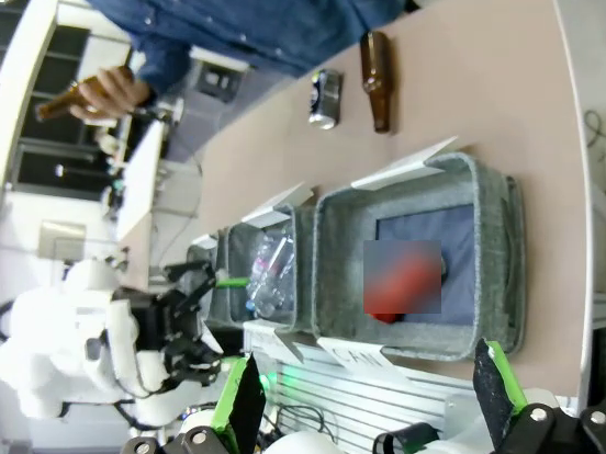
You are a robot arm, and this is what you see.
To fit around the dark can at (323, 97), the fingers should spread 5.8 cm.
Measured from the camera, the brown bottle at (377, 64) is 60.5 cm away.
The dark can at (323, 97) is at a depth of 72.1 cm.
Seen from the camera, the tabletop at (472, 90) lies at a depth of 51.4 cm.
